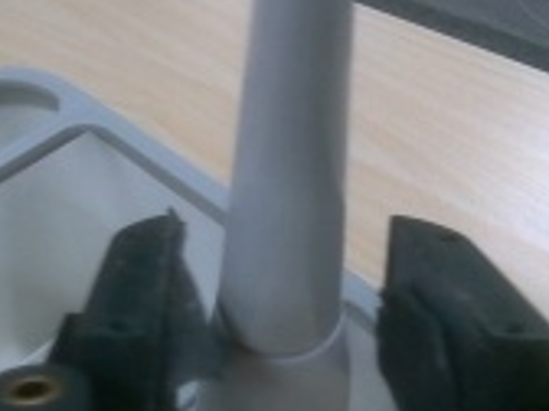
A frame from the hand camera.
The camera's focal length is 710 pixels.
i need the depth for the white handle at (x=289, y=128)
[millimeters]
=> 77 mm or so.
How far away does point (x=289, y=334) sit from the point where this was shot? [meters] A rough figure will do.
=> The camera is 0.08 m from point (x=289, y=334).
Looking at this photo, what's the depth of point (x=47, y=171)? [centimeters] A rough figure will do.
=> Roughly 18 cm.
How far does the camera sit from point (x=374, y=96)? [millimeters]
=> Roughly 370 mm.
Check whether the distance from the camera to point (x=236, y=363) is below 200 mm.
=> yes
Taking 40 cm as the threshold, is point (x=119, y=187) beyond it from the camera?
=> no
